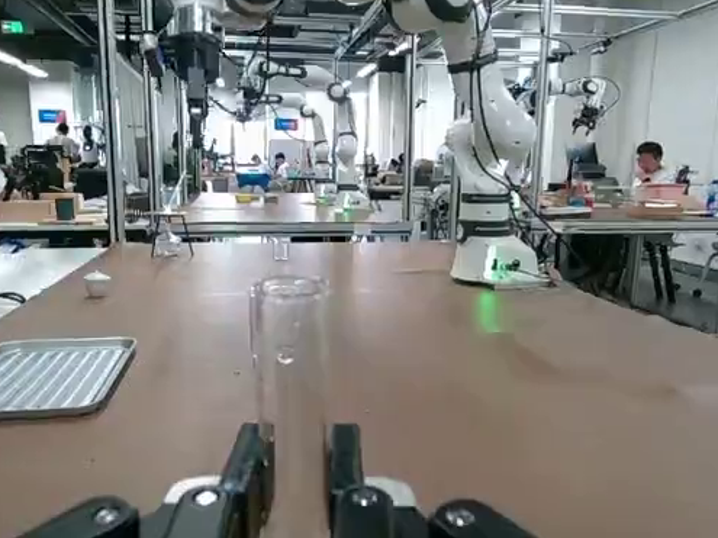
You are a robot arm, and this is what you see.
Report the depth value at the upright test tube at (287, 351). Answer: Around 5.4 in.
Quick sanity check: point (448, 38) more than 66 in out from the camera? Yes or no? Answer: no
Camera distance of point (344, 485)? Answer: Approximately 4.6 in.
